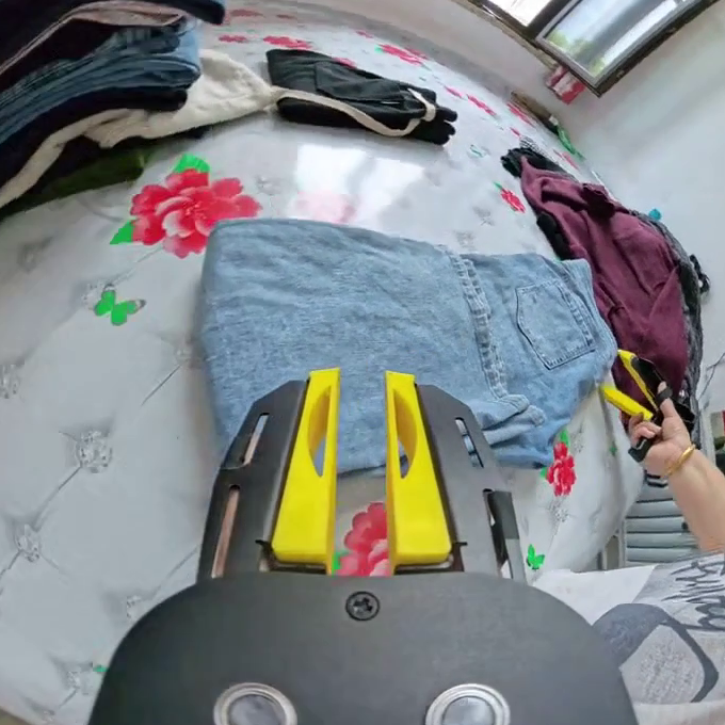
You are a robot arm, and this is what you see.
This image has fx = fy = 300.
Question: Who's farther from the camera here, the point at [335, 271] or the point at [123, 462]?
Answer: the point at [335, 271]

Question: Guess how far the point at [518, 282] is from the lens. Round it.
Answer: 0.40 m

Question: At what distance from the camera does the point at [461, 508] appear? Round it.
Answer: 0.07 m

